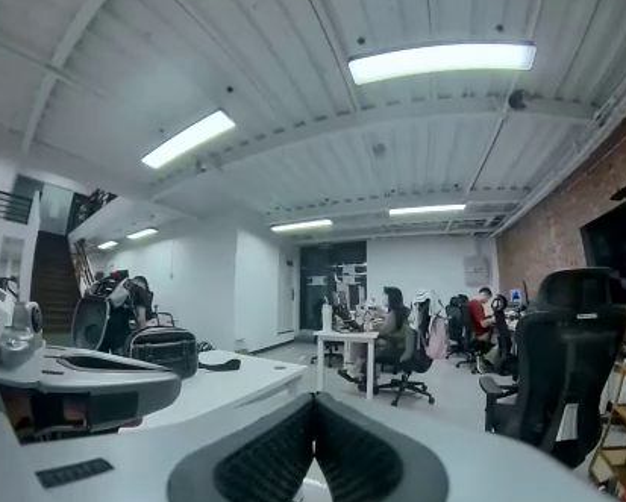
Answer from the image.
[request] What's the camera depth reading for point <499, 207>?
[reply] ~3.33 m
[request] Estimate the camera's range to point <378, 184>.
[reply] ~3.30 m
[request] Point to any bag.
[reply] <167, 343>
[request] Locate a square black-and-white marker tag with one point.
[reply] I can't see the square black-and-white marker tag here.
